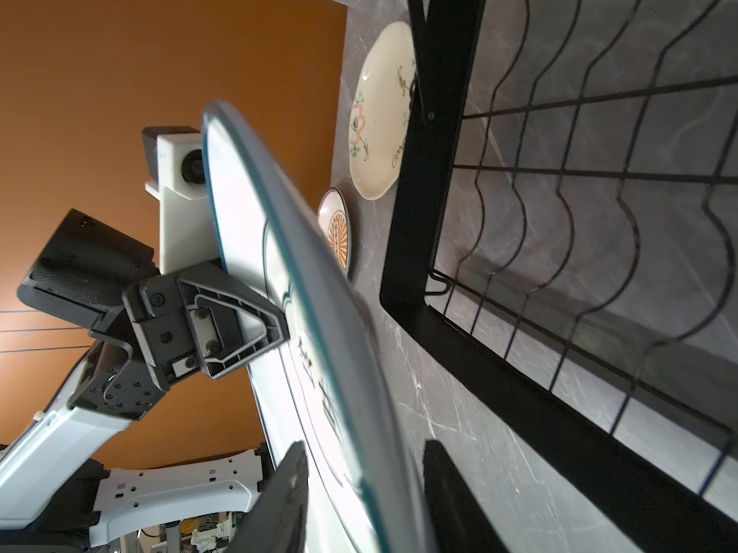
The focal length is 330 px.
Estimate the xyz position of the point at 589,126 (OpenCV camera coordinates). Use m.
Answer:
(0.135, -0.086, 0.202)

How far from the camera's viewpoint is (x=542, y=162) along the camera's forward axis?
0.23 m

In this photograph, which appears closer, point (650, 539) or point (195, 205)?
point (650, 539)

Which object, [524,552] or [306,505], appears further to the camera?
[524,552]

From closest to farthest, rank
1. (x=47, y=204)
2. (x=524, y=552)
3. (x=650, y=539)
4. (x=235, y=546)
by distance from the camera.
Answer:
(x=235, y=546)
(x=650, y=539)
(x=524, y=552)
(x=47, y=204)

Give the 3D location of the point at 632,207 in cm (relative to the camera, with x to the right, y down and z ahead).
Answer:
(14.6, -3.6, 18.3)

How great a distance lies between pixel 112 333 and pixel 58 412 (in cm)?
9.1

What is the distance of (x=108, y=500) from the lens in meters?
0.40

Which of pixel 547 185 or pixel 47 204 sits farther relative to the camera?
pixel 47 204

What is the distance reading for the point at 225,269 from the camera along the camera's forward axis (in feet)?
0.65

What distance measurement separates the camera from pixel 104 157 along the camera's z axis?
1.864 ft

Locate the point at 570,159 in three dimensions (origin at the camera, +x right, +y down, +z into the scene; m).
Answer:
(0.131, -0.071, 0.213)

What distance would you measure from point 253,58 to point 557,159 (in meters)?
0.61

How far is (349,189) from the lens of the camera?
57.7cm

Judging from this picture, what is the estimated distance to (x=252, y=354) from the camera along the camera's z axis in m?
0.20

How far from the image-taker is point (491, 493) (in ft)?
0.92

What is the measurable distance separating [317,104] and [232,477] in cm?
64.1

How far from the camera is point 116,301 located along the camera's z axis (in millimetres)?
241

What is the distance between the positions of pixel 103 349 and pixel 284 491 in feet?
0.97

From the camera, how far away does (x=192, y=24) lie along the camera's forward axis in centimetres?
56.4

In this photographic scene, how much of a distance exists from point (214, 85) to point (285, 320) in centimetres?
60.7

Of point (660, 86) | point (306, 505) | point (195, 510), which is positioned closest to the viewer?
point (306, 505)
